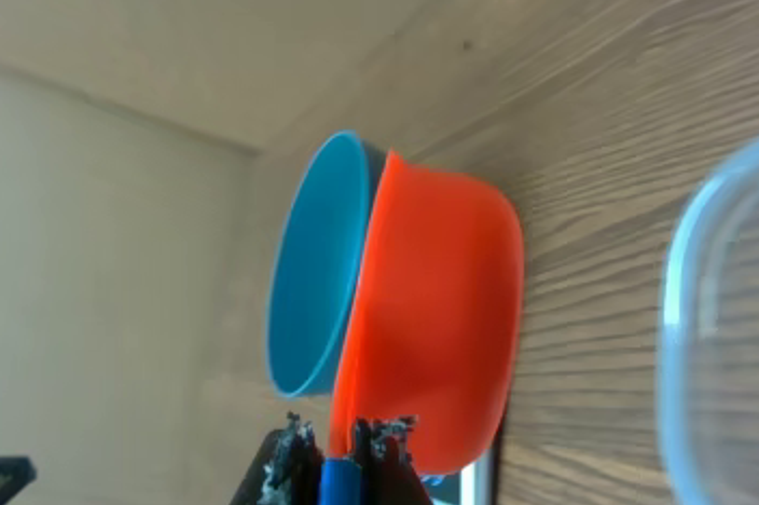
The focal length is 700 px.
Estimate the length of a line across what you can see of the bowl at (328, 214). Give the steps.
True size: about 16.9 cm
Opposite edges: (287, 396), (347, 133)
Size in pixels = sqrt((347 - 287)^2 + (396 - 133)^2) = 270 px
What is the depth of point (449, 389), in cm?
12.0
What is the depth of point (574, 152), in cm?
39.0
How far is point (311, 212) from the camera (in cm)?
50.6
